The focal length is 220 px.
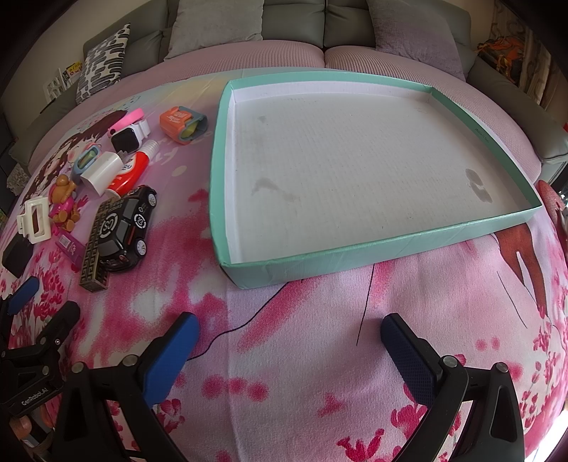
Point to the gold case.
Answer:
(92, 249)

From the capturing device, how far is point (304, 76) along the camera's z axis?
0.196 m

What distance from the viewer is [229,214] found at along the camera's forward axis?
0.129 m

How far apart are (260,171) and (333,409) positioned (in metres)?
0.154

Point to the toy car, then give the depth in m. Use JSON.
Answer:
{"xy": [126, 227], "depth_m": 0.110}

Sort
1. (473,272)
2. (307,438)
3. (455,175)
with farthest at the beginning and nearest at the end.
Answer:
(455,175)
(473,272)
(307,438)

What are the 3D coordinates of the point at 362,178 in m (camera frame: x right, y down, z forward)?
(0.053, -0.052, 0.143)

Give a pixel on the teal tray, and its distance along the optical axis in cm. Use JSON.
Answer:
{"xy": [390, 245], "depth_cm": 9.0}

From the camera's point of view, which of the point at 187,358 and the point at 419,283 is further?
the point at 419,283

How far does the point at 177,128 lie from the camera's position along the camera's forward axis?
0.548 ft

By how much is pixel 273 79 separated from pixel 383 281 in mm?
240

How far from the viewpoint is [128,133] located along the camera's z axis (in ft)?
0.562

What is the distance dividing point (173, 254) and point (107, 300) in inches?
2.42

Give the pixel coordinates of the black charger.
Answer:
[15, 256]

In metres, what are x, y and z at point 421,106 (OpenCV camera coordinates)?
(0.188, -0.203, 0.213)

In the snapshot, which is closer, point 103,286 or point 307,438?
point 307,438

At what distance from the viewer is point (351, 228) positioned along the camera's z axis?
0.126 meters

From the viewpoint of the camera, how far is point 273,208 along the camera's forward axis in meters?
0.134

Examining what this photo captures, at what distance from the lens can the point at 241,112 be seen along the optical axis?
196 mm

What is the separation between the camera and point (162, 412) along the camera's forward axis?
78mm

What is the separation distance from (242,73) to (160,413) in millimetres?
440
